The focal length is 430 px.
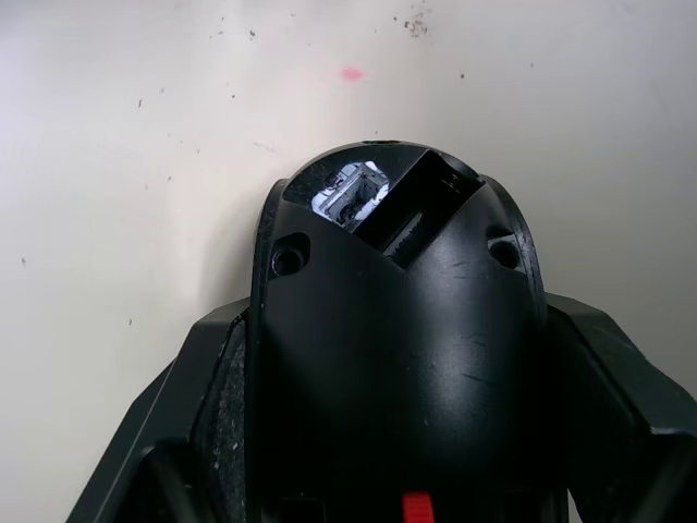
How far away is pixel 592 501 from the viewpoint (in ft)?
0.224

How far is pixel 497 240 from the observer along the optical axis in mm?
85

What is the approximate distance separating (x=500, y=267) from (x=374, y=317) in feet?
0.088

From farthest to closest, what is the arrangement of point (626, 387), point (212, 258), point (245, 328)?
point (212, 258) → point (245, 328) → point (626, 387)

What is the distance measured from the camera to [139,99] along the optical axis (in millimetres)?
125

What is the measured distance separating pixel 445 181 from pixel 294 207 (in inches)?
1.33

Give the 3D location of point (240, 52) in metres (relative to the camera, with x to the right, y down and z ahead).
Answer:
(-0.033, -0.064, 0.130)

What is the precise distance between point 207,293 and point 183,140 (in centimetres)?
4.6

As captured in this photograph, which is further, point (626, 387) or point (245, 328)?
point (245, 328)

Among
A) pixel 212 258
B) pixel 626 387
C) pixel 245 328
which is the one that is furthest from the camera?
pixel 212 258

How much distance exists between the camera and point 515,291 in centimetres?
8.1

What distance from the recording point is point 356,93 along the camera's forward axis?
0.124 meters

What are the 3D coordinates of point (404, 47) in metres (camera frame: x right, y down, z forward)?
(0.017, -0.064, 0.128)

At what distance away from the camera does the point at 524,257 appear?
0.277 ft

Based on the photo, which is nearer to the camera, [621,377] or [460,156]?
[621,377]

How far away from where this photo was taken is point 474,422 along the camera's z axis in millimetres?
72

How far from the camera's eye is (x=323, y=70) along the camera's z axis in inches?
5.00

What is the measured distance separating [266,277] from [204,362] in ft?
0.071

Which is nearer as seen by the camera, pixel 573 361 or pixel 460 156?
pixel 573 361

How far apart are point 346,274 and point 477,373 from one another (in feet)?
0.096

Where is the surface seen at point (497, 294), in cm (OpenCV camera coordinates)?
(2.8, 0.6, 8.1)

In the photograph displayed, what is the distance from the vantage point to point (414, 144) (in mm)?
95
